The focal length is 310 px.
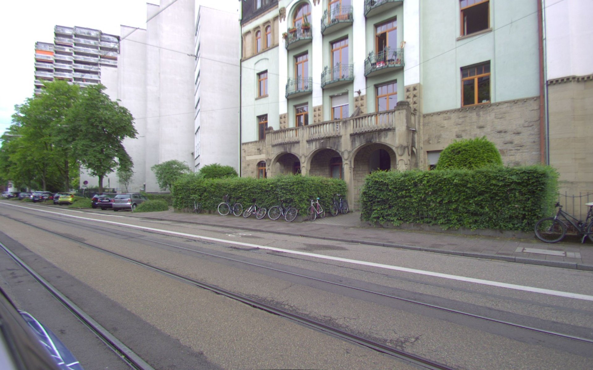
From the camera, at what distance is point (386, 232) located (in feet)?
35.4

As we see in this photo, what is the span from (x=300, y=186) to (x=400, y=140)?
5419 mm

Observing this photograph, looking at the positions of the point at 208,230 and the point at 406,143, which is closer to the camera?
the point at 208,230

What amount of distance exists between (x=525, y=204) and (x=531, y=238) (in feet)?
2.96

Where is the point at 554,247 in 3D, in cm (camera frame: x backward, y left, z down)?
(-772, -657, 155)

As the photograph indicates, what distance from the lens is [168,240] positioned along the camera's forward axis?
1008 cm

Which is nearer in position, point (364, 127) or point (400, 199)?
point (400, 199)

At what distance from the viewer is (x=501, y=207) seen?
8.98 m

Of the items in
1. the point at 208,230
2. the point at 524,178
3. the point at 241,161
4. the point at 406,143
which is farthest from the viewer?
the point at 241,161

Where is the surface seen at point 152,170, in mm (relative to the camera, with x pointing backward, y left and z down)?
(-32937, 14924, -1463)

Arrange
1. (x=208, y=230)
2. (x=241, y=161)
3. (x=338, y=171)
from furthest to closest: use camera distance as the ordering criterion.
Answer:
1. (x=241, y=161)
2. (x=338, y=171)
3. (x=208, y=230)

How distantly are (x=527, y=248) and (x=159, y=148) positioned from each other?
35633 mm

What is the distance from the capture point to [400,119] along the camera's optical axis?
15004 mm

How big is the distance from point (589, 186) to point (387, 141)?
794 cm

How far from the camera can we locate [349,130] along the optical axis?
16.8 metres

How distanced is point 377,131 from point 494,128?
516 cm

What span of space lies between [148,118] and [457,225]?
132 feet

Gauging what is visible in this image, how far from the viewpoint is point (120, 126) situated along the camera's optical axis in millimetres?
30150

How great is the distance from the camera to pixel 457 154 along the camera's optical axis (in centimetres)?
1076

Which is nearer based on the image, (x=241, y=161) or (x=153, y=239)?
(x=153, y=239)

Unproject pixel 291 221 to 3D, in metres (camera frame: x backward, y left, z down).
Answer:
(-14.18, 0.01, 1.70)

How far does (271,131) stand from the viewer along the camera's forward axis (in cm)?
2097

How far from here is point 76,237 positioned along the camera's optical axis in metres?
10.5
